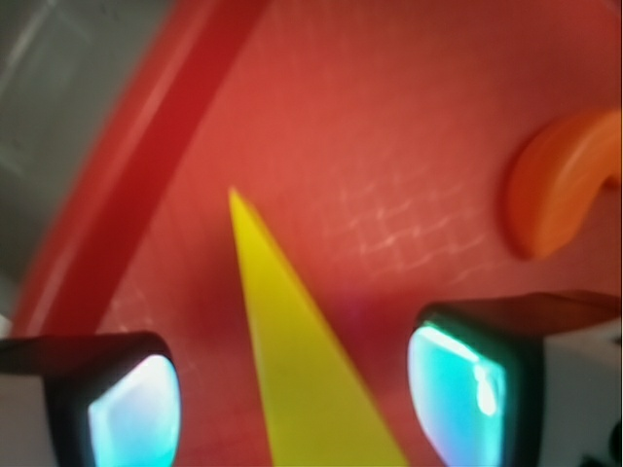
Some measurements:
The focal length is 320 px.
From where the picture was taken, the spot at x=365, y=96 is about 9.0 centimetres away.
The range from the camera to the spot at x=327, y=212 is 8.9 centimetres.
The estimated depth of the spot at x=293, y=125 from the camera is 9.0 centimetres.
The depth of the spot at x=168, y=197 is 9.0 centimetres.
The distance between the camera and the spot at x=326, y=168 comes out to 9.0 centimetres.
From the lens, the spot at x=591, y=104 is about 9.0 centimetres away.
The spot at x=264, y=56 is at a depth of 9.2 centimetres.
